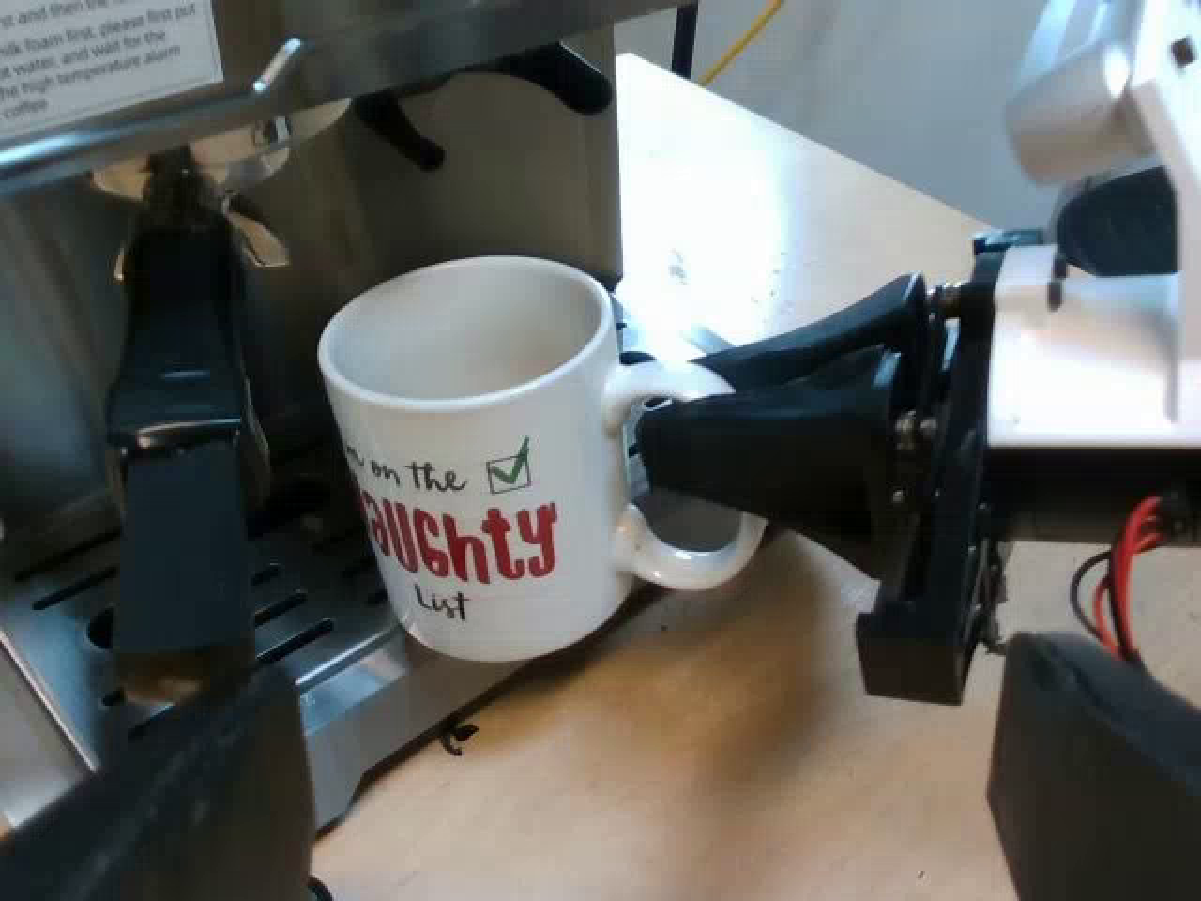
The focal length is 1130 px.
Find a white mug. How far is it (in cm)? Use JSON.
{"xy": [470, 451], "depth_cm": 28.1}
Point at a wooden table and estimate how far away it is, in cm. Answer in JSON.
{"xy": [789, 751], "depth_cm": 40.0}
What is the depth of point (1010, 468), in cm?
24.8
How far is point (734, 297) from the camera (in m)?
0.618
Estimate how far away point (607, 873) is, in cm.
36.1
